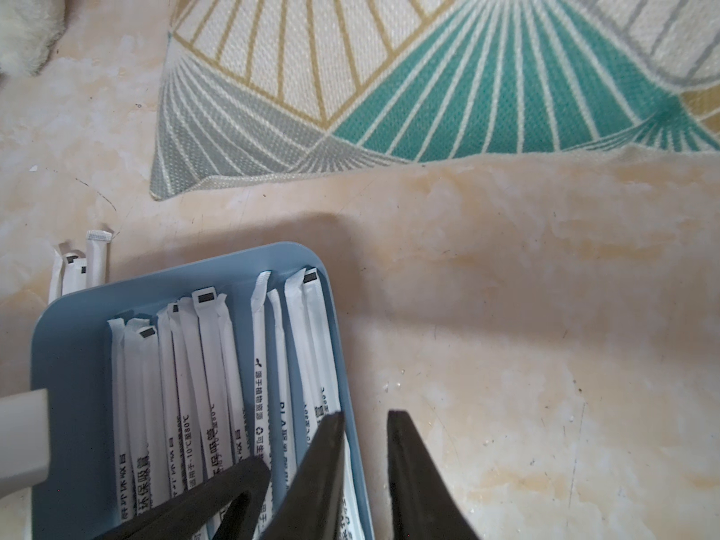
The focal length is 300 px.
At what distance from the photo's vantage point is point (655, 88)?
101 millimetres

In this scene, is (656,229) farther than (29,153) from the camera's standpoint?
No

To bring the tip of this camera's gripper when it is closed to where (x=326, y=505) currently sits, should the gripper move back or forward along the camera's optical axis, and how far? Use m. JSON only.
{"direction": "back", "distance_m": 0.027}

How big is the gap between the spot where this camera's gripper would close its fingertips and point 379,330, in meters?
0.115

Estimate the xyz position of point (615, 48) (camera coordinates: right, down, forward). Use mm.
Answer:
(82, -66, 96)

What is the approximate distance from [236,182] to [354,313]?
0.357ft

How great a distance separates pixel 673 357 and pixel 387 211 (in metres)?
0.204

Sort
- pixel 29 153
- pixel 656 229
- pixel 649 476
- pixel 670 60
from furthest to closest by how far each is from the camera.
pixel 29 153
pixel 656 229
pixel 649 476
pixel 670 60

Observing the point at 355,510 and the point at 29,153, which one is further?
the point at 29,153

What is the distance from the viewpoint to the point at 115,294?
0.635ft

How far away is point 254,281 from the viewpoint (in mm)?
221

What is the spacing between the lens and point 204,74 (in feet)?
0.398

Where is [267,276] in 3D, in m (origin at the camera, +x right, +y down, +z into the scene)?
(-0.067, 0.004, 0.217)

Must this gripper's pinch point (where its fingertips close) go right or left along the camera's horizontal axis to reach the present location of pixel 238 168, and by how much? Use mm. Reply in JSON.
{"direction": "left", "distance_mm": 58}

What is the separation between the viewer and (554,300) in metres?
0.203

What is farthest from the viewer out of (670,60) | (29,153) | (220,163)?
(29,153)

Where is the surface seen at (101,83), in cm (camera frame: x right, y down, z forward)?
(-22.8, -15.4, 26.5)

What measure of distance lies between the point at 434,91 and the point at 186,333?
0.212m

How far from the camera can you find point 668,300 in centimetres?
19.7

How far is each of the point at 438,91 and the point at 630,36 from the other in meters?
0.059

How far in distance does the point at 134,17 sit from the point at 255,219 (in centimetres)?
22.3

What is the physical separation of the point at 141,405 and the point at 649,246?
364 mm

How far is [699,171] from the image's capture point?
20.8 cm

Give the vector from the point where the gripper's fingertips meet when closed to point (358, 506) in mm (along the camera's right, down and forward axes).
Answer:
(-2, 89, 96)

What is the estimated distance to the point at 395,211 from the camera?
222 mm

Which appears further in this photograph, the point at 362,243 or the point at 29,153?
the point at 29,153

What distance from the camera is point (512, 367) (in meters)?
0.199
